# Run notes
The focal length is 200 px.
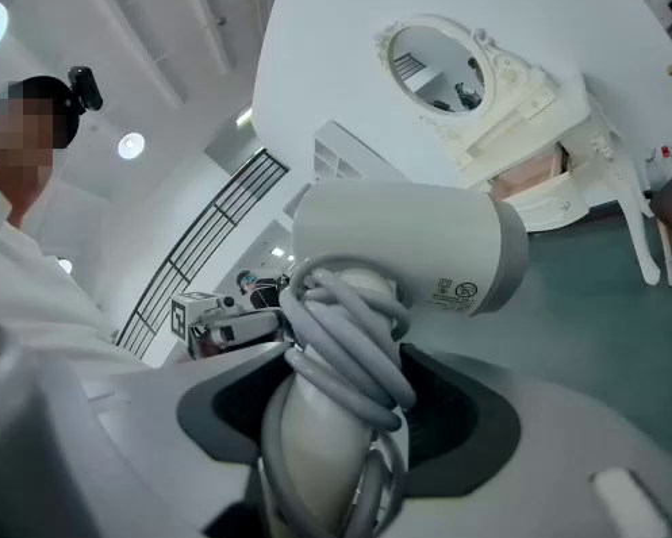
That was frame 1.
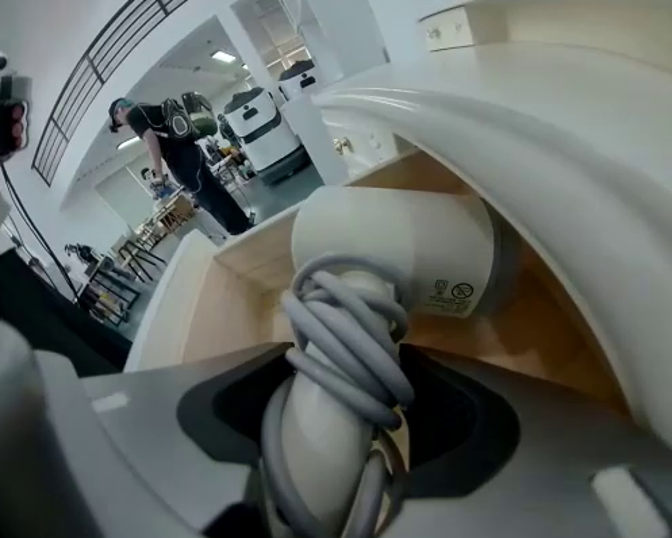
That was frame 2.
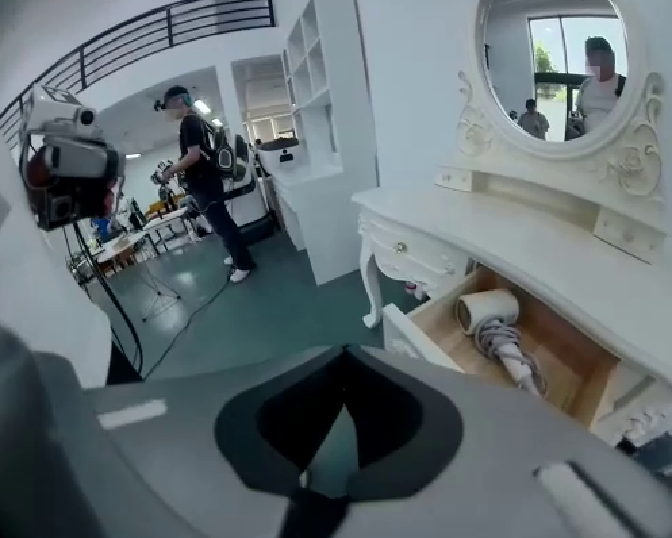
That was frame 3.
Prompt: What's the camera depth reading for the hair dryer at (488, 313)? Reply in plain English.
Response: It's about 1.0 ft away.

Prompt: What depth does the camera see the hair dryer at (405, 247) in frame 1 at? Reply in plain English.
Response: It's 0.3 ft away.

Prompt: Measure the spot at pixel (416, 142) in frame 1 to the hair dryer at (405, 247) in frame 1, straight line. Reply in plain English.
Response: Around 5.3 ft.

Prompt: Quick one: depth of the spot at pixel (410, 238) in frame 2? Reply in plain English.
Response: 0.3 ft or so.

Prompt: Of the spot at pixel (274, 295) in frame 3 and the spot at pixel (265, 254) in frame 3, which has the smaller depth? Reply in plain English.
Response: The closer one is the spot at pixel (274, 295) in frame 3.

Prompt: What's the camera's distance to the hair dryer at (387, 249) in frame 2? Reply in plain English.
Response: Approximately 0.4 ft.

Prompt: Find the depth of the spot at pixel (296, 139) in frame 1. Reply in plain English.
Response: I'd say 8.5 ft.

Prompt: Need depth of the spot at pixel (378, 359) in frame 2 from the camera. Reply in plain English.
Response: About 0.2 ft.

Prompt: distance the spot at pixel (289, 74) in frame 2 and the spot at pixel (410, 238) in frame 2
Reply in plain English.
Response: Straight line: 8.7 ft.

